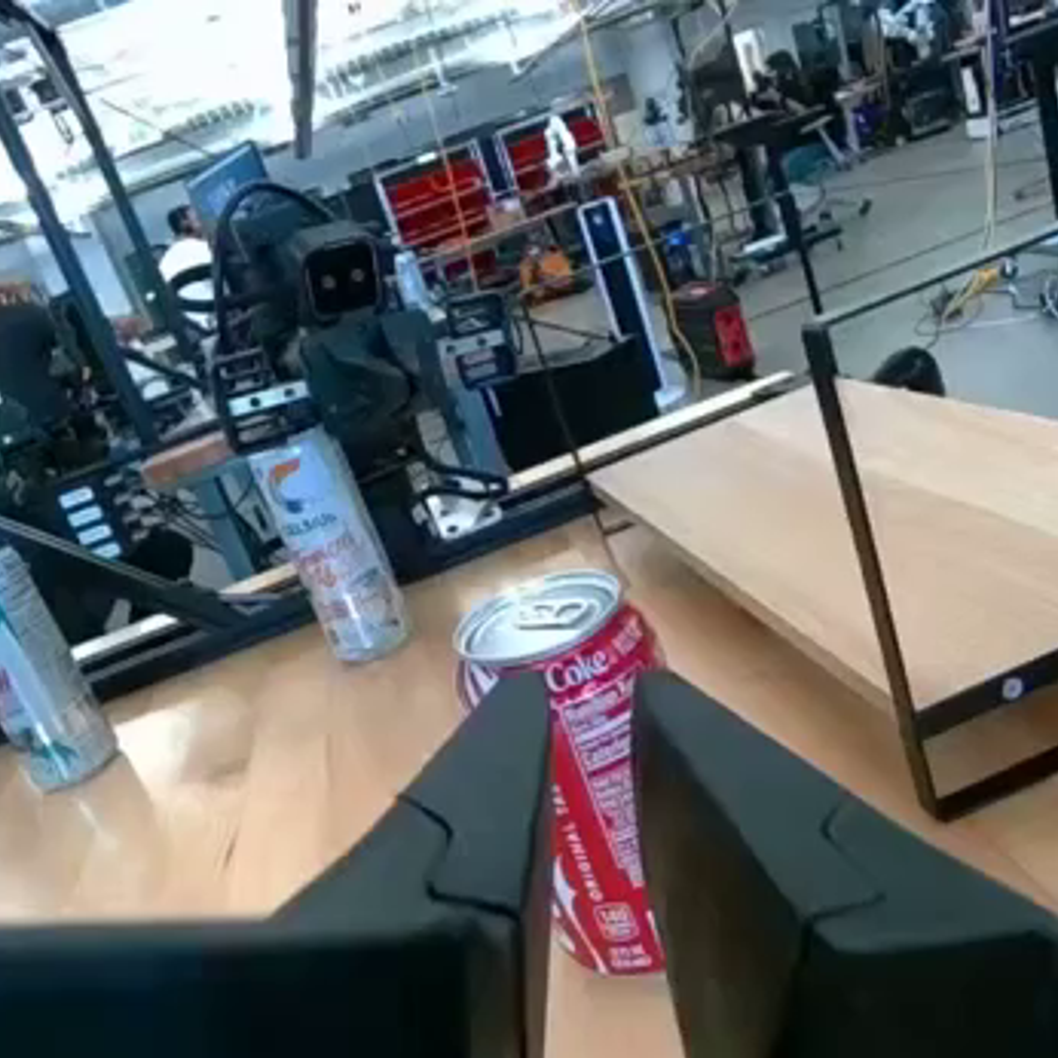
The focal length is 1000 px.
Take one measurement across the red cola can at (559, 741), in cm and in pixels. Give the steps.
True size ≈ 12.2 cm
Edge pixels: (559, 573), (559, 940)
Size in pixels = 940 - 573 = 367 px
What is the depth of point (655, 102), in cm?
446.6
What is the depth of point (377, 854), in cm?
6.6
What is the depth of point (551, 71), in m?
4.451
